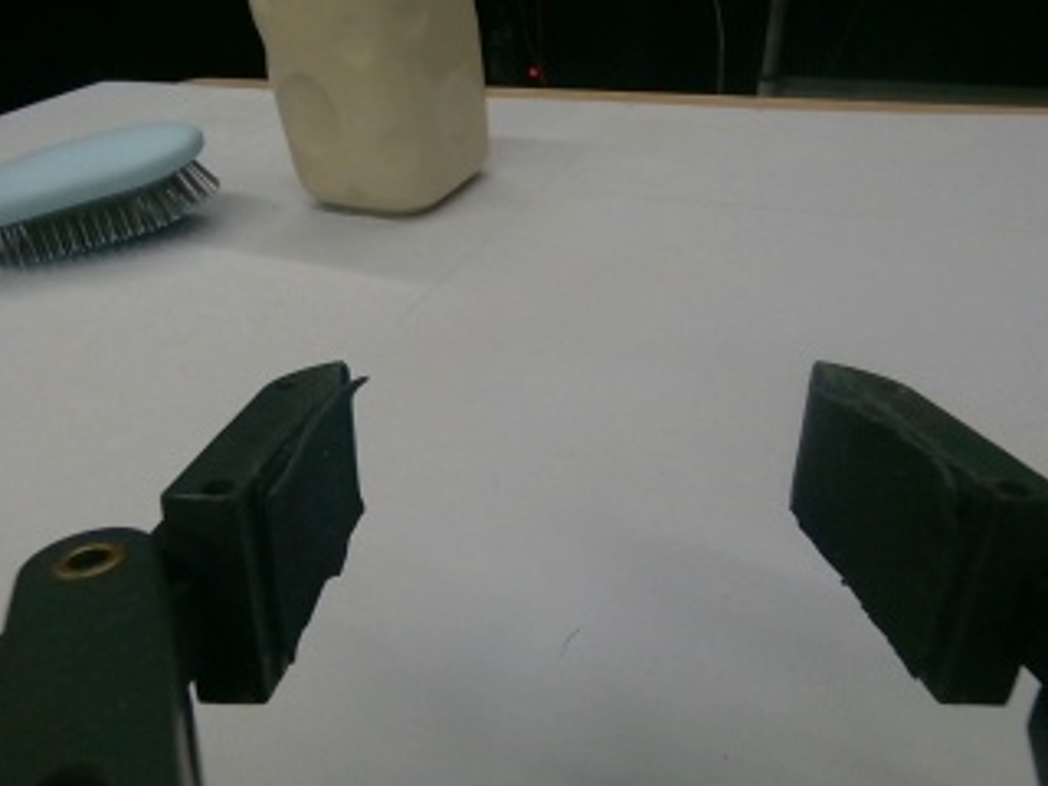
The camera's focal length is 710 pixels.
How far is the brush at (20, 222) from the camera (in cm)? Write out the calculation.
Physical size ≈ 4.6 cm
Edge pixels: (4, 166), (32, 264)
Size in pixels = √((32 − 4)² + (264 − 166)²) = 102 px
Depth = focal length × physical size / size in pixels = 710 × 4.6 / 102 = 32.0 cm
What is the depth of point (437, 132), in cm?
32.0
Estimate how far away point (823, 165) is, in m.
0.351
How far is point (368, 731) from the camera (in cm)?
13.7
